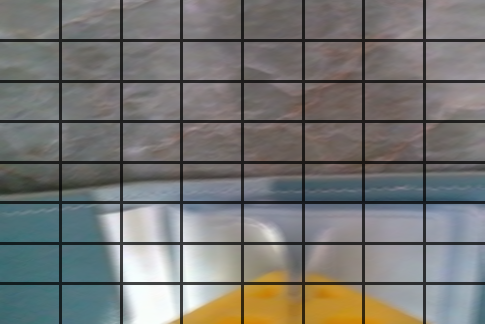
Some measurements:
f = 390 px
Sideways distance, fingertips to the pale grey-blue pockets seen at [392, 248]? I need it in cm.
2.3 centimeters right
